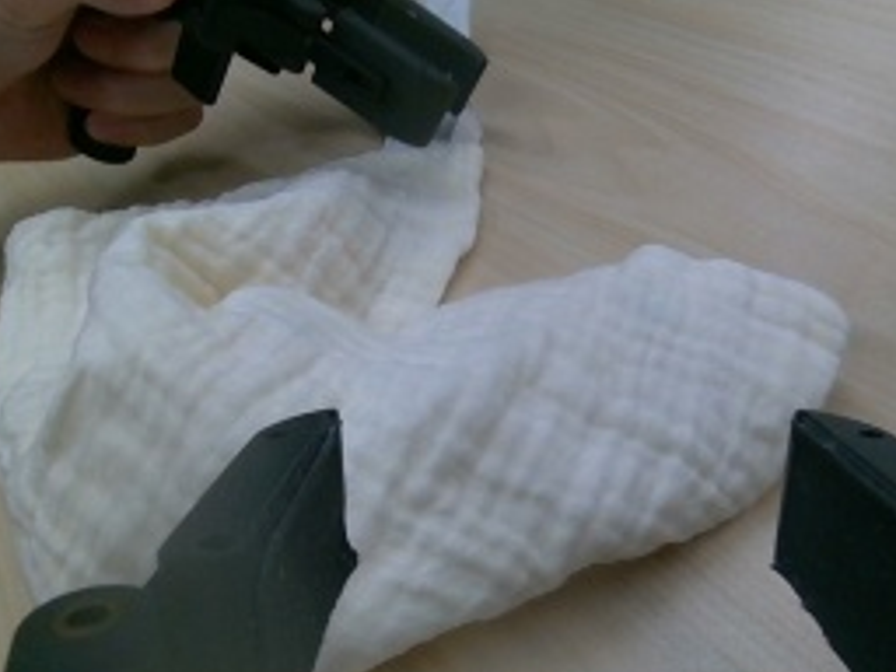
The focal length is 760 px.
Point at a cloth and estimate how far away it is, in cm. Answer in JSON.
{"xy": [456, 400], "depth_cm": 14.4}
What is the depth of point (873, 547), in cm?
7.9
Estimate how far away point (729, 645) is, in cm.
14.1
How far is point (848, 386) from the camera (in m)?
0.17
